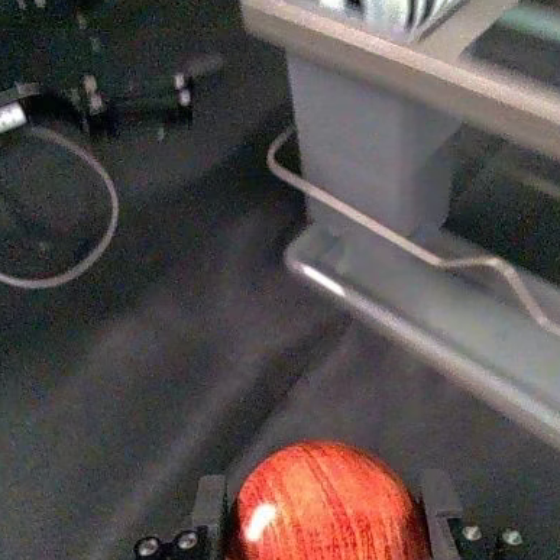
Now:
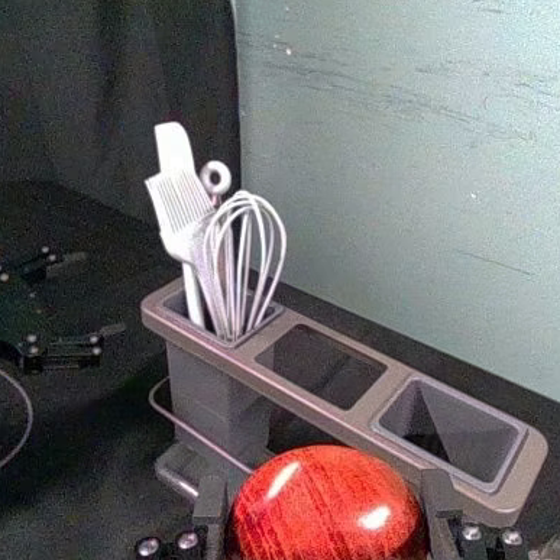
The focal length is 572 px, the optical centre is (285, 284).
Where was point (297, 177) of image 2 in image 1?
out of view
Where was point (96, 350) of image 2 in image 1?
[184, 99]
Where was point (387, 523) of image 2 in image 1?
moved
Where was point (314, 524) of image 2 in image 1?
moved
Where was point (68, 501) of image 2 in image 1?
[176, 305]
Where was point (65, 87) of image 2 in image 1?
out of view
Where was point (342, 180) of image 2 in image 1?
out of view
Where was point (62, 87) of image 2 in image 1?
out of view
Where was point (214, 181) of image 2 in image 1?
out of view
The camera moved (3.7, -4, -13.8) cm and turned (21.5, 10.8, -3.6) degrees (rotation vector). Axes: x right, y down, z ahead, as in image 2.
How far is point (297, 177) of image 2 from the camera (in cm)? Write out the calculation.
Match in image 1: out of view, so can't triangulate
Estimated depth ≈ 94.6 cm
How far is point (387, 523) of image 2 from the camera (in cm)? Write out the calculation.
Match in image 1: it moved, so can't triangulate
Estimated depth ≈ 14.4 cm
